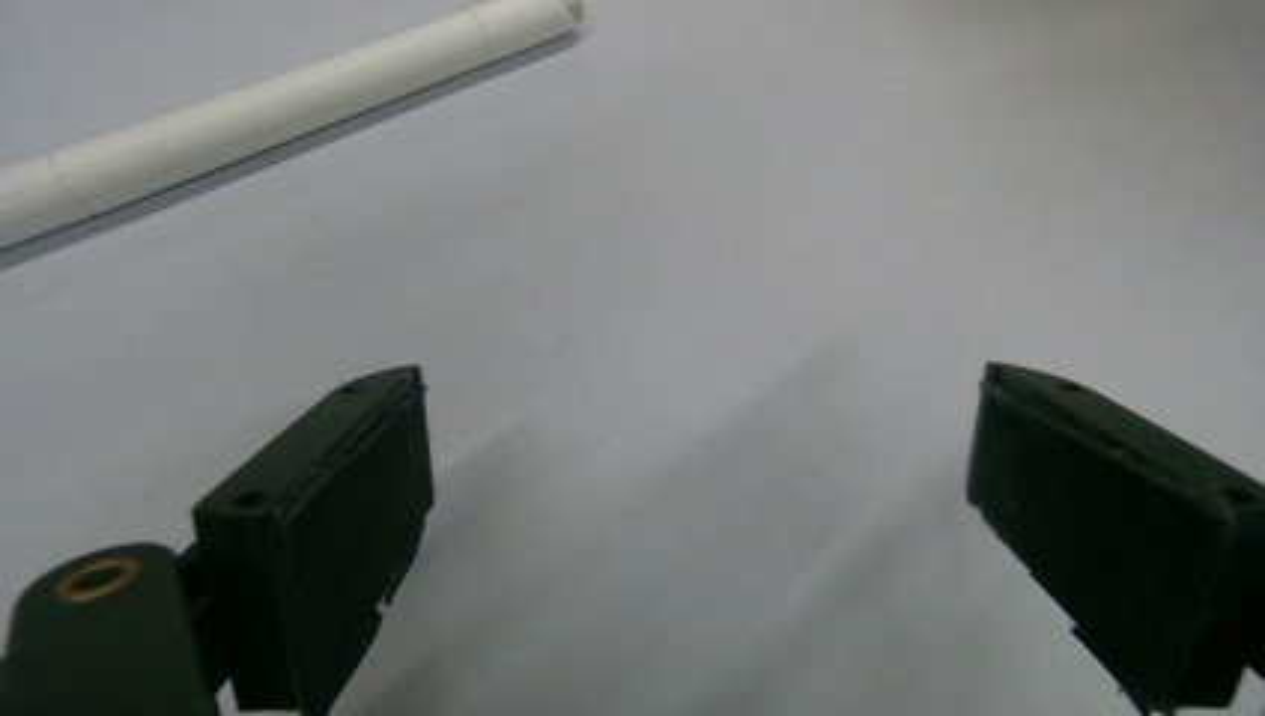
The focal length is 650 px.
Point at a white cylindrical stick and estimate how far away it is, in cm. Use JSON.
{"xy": [138, 159], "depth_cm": 13.0}
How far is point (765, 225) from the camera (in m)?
0.148
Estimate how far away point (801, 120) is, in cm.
16.4
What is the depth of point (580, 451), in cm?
12.1
